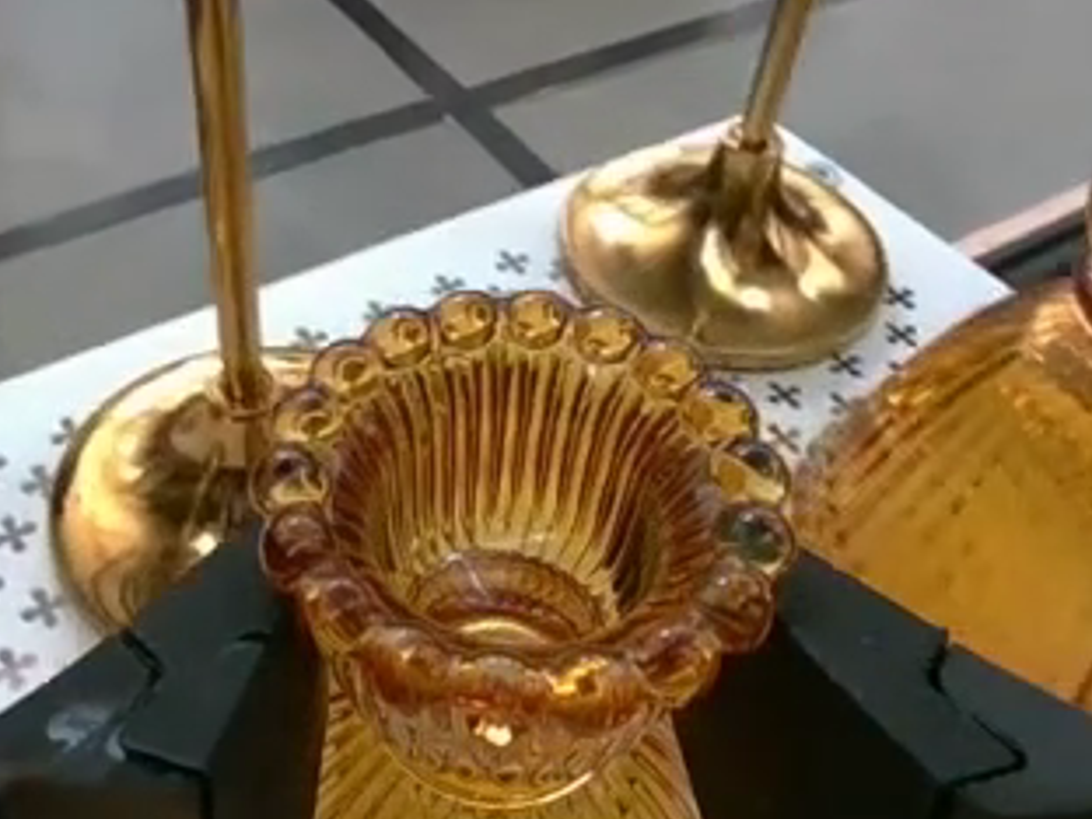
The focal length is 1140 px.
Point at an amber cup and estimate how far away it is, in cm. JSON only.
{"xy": [530, 547], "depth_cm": 9.9}
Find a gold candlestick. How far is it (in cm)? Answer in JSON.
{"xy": [715, 239], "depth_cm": 22.3}
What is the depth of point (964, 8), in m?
2.311
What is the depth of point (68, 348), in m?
1.583
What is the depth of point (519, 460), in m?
0.095
